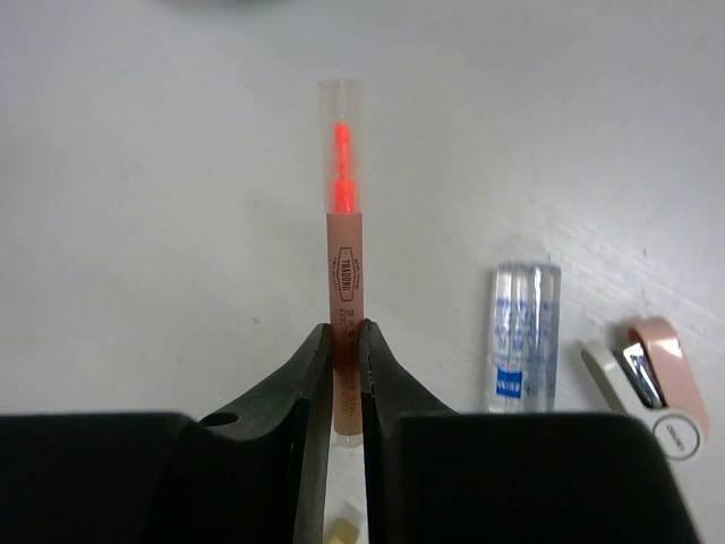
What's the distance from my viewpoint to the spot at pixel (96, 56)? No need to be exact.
31cm
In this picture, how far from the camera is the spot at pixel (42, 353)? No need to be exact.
30cm
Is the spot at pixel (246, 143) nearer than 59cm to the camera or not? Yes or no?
yes
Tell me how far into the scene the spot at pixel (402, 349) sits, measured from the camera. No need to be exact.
26cm
